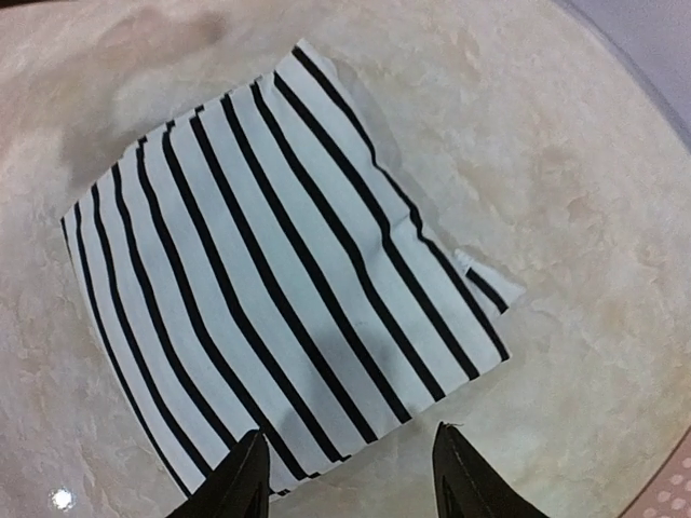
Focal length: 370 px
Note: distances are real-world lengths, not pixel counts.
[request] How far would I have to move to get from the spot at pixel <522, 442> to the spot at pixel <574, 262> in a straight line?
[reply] About 0.109 m.
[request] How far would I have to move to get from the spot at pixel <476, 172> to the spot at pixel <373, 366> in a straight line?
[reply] About 0.121 m.
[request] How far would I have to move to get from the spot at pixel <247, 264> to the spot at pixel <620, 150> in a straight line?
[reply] About 0.255 m.
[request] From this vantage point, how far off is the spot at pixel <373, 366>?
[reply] About 0.175 m.
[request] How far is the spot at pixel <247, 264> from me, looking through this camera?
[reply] About 0.183 m.
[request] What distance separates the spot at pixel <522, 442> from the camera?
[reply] About 0.174 m.
